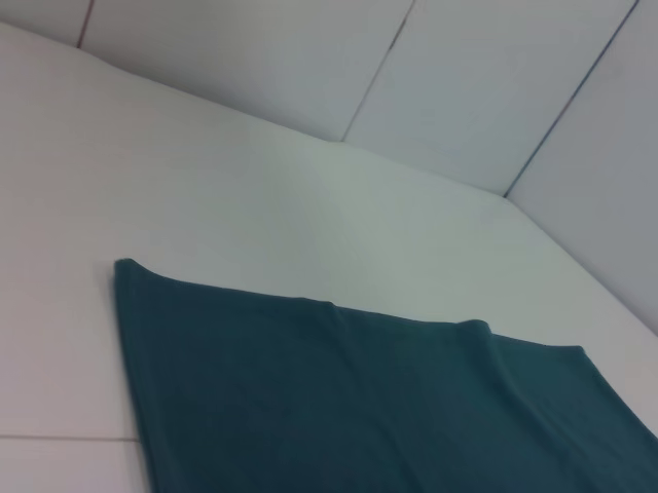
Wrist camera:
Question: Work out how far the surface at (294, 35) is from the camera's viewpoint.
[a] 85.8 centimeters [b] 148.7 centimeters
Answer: [a] 85.8 centimeters

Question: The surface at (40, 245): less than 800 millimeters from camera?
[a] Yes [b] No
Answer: [a] Yes

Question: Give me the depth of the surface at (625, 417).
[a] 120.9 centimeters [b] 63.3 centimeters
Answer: [b] 63.3 centimeters

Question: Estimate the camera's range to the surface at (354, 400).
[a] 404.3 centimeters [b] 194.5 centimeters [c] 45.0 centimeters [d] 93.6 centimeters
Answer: [c] 45.0 centimeters

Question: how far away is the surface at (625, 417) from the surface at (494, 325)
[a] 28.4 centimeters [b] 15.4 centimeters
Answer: [b] 15.4 centimeters

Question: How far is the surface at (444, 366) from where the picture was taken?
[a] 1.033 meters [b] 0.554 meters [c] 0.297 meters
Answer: [b] 0.554 meters

